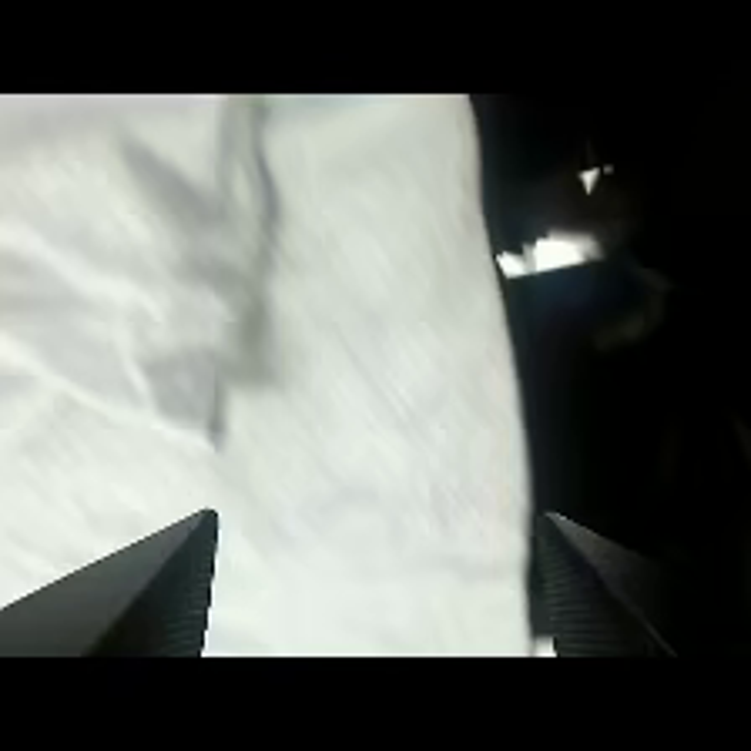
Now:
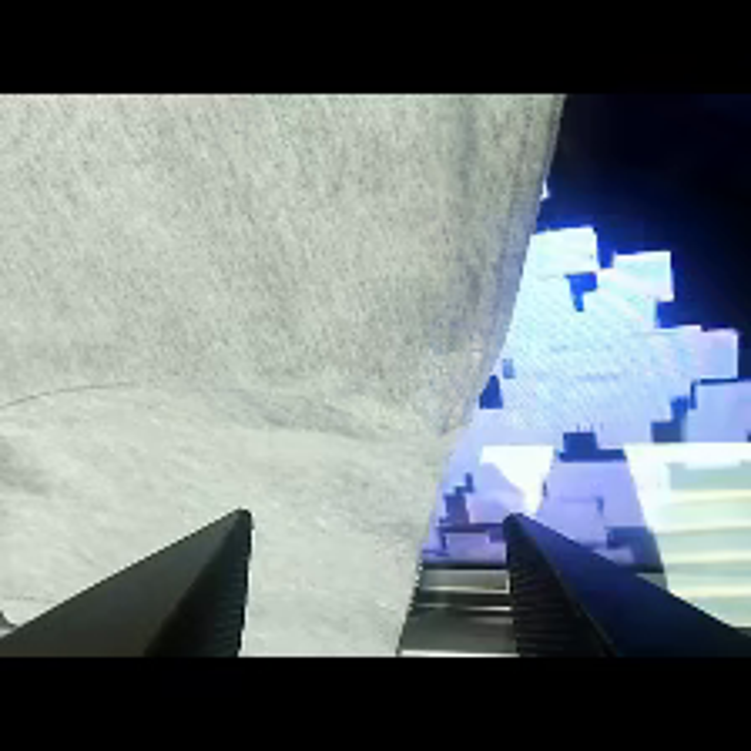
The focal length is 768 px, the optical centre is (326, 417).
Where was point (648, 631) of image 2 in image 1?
on the gripper
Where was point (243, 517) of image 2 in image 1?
on the gripper
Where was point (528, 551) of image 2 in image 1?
on the gripper
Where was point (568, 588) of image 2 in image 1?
on the gripper
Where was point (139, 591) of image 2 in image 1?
on the gripper
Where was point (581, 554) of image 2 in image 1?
on the gripper
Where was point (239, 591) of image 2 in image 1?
on the gripper
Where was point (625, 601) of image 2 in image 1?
on the gripper
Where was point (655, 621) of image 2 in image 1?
on the gripper
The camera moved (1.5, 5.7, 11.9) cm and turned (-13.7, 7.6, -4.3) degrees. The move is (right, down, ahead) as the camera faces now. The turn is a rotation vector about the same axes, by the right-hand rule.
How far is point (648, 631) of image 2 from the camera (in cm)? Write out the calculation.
Match in image 1: it moves with the camera, so can't triangulate
Estimated depth ≈ 11.0 cm
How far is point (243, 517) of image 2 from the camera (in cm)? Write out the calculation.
Match in image 1: it moves with the camera, so can't triangulate
Estimated depth ≈ 16.3 cm
